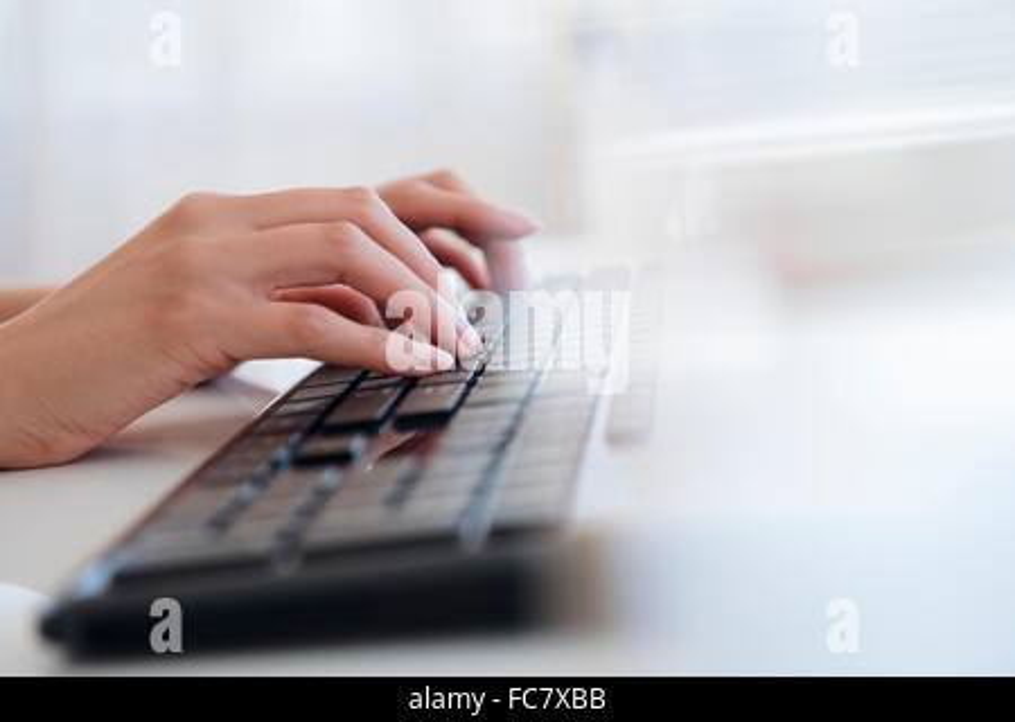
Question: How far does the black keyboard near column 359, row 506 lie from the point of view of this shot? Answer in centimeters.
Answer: 45.4

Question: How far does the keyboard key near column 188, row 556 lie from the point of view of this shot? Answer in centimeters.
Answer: 43.9

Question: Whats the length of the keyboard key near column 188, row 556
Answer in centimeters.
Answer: 4.2

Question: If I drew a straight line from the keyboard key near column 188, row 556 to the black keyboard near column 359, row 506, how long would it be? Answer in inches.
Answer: 1.9

